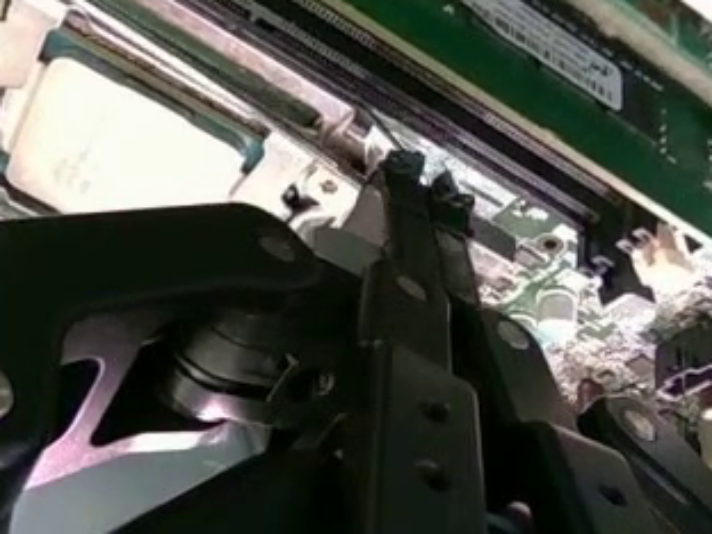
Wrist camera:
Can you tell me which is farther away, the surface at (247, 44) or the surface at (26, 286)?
surface at (247, 44)

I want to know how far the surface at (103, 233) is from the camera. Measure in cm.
10.0

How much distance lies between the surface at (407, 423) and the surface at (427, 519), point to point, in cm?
1.3

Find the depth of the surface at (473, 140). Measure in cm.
15.6

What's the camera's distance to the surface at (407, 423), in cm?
8.7

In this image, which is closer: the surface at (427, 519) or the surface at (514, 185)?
surface at (427, 519)

